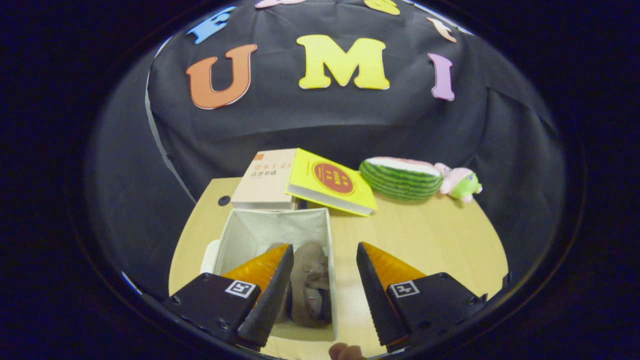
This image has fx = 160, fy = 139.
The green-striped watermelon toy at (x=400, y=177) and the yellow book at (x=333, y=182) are 20 cm apart.
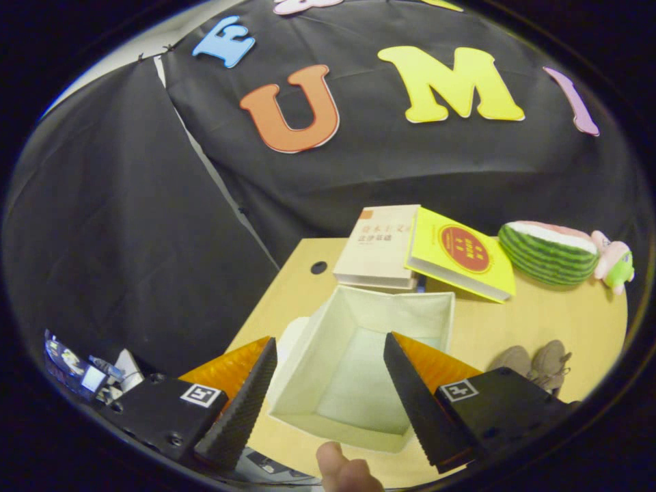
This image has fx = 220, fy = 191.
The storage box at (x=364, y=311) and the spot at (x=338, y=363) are 13 cm apart.
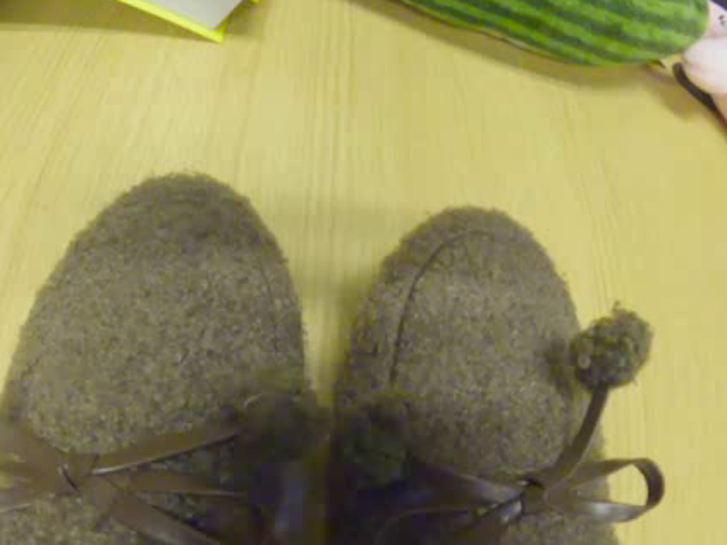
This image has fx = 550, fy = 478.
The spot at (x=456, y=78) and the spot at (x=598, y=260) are 14 cm apart.
